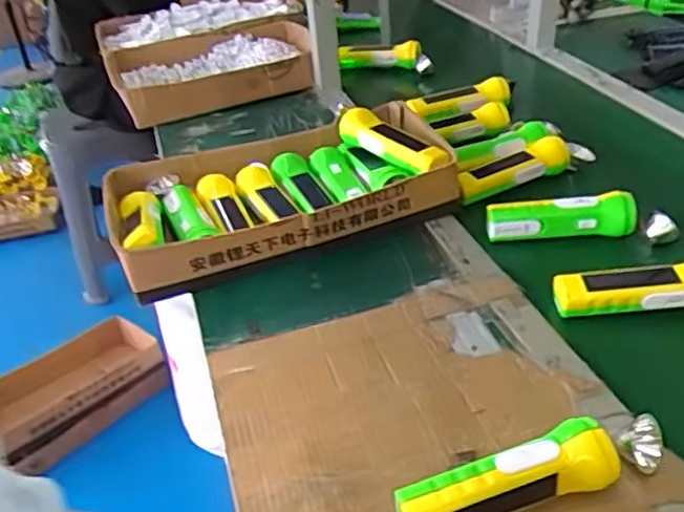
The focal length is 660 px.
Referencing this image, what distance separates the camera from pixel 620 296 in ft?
2.150

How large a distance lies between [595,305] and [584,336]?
0.039 meters

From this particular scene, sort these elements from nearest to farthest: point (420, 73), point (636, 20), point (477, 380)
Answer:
point (477, 380)
point (420, 73)
point (636, 20)

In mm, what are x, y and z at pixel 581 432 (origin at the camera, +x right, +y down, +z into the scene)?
(179, 132, 496)

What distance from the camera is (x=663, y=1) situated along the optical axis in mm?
1586

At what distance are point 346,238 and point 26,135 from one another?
6.908 ft

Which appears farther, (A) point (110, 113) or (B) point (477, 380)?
(A) point (110, 113)

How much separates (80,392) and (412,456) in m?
1.123

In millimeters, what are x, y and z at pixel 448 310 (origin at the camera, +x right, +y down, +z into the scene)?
(111, 56, 691)

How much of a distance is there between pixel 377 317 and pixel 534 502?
249 mm

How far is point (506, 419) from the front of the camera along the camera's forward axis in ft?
1.877

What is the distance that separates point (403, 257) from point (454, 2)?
45.66 inches

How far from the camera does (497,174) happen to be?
86.4 cm

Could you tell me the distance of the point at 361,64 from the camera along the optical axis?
4.254 feet

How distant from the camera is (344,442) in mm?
567

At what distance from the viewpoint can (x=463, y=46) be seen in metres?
1.527

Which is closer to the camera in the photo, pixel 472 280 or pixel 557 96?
pixel 472 280

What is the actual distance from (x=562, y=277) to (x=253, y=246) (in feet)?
1.102

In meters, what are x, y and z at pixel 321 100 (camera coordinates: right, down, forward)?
(-0.037, -0.279, 1.184)

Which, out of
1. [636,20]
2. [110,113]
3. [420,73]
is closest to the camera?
[420,73]

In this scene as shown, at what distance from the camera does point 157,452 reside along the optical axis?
1.437 meters

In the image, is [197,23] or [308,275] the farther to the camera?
[197,23]

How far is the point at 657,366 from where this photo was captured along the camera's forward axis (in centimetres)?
67.5
